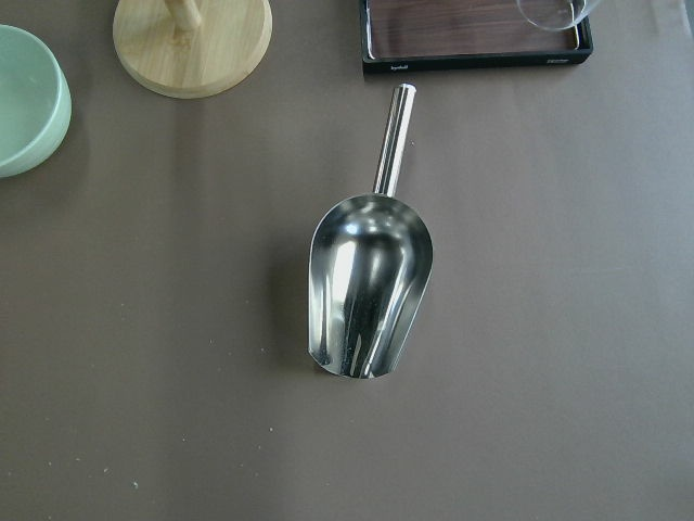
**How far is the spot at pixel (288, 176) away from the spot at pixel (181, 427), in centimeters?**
22.8

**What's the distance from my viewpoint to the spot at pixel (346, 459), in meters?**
0.395

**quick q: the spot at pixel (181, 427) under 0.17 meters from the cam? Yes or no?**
No.

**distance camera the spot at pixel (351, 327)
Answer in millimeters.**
399

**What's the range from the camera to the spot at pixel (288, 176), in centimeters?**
44.8

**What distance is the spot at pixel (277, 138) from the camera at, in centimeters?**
45.6

